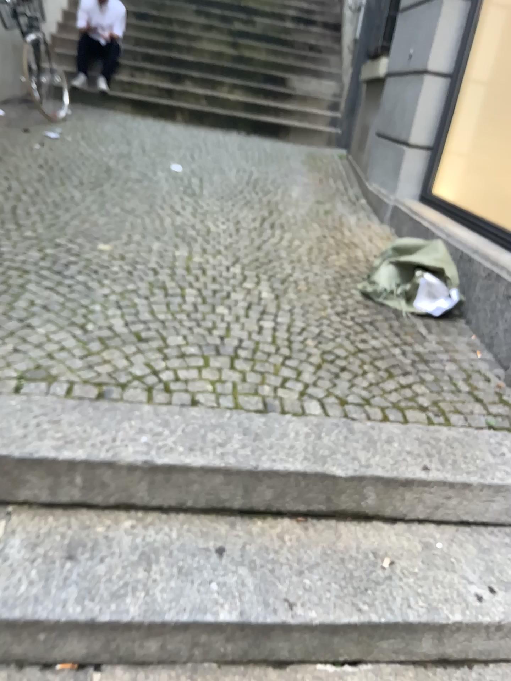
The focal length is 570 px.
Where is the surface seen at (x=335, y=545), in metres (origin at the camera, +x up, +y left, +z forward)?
(-0.51, -0.19, 1.37)

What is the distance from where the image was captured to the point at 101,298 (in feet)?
6.76

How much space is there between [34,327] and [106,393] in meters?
0.43

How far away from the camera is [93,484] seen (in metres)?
1.31

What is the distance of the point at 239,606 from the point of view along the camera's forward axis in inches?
45.9

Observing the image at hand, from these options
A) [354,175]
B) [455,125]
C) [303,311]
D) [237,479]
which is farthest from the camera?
[354,175]

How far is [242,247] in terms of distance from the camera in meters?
2.79

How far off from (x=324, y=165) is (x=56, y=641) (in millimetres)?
3931

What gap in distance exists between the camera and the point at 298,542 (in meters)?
1.36

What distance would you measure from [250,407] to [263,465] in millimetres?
225

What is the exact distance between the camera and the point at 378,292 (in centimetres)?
243

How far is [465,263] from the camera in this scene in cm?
244

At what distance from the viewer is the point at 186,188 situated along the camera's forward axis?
3488 millimetres

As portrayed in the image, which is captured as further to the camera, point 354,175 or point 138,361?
point 354,175

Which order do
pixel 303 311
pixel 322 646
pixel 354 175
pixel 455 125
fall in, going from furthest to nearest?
pixel 354 175 > pixel 455 125 > pixel 303 311 > pixel 322 646

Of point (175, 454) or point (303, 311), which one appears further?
point (303, 311)

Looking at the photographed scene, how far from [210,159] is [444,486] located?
3.14 m

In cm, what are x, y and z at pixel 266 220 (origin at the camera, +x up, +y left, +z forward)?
(63, -6, 320)

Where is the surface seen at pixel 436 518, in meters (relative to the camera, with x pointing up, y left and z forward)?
(-0.49, -0.48, 1.50)

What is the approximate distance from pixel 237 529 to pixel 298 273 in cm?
143

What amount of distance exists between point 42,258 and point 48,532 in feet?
4.35

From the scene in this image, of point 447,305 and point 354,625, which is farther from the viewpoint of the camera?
point 447,305

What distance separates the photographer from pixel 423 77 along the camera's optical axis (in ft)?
11.2
